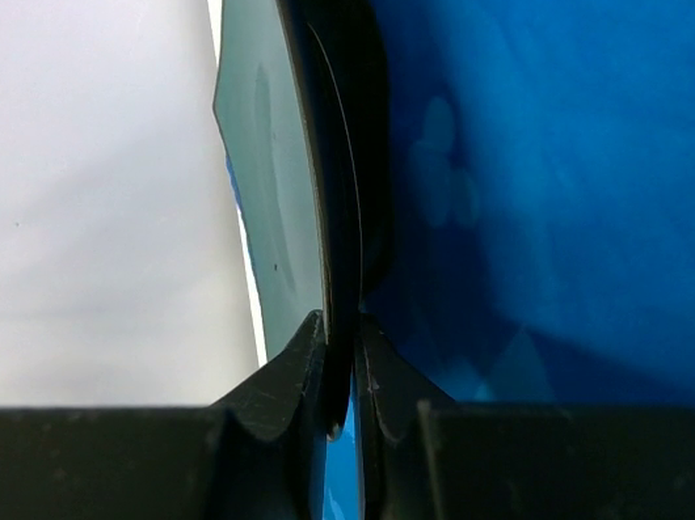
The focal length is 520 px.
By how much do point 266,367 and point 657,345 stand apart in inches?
2.72

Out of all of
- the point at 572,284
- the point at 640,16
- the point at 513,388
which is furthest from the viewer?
the point at 513,388

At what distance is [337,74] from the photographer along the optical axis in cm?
16.7

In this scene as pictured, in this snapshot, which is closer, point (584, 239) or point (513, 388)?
point (584, 239)

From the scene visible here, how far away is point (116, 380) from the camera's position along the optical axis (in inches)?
23.26

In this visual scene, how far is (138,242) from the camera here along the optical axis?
563 millimetres

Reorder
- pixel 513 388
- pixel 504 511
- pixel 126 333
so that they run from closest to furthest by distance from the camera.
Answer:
pixel 504 511 → pixel 513 388 → pixel 126 333

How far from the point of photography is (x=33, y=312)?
0.541 metres

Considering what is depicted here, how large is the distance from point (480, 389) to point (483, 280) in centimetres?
3.2

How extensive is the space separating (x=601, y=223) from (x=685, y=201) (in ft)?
0.055

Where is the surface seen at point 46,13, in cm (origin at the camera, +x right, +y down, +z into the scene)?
(-28.9, -23.7, 48.1)

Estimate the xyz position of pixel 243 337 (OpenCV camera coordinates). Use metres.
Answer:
(-0.128, 0.095, 0.637)

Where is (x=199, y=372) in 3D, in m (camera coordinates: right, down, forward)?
(-0.179, 0.137, 0.627)

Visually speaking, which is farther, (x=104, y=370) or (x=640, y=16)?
(x=104, y=370)

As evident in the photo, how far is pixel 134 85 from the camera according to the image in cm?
52.4

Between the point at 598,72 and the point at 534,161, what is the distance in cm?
2.3

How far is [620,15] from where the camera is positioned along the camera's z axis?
0.084 meters

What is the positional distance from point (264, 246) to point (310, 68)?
15.0 cm

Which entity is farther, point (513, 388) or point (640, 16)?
point (513, 388)

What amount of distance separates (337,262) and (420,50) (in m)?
0.066

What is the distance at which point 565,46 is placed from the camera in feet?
0.313

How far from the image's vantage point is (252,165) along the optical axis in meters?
0.252

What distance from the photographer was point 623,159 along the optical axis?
0.088 meters
